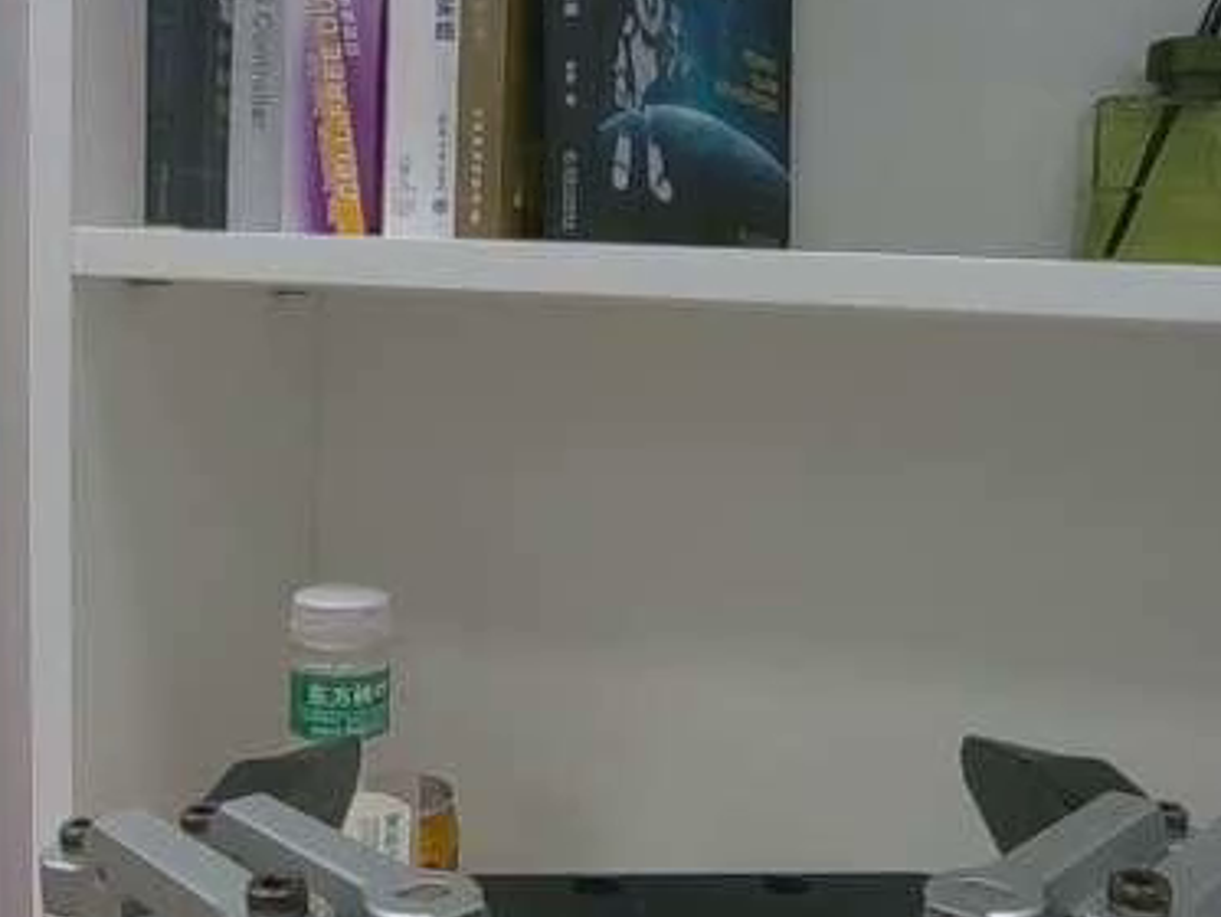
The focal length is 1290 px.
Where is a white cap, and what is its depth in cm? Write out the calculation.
Location: (335, 614)
Opposite edges: (289, 617), (391, 617)
Apparent span = 391 − 289 = 102 px
Physical span ≈ 4.0 cm
Distance from the camera = focal length × physical span ÷ apparent span = 1290 × 4.0 ÷ 102 = 50.6 cm
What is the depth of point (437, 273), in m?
0.348
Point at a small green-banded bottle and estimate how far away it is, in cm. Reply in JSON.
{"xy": [1216, 201], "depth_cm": 59.3}
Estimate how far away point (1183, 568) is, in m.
0.647
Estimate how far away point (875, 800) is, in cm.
68.8
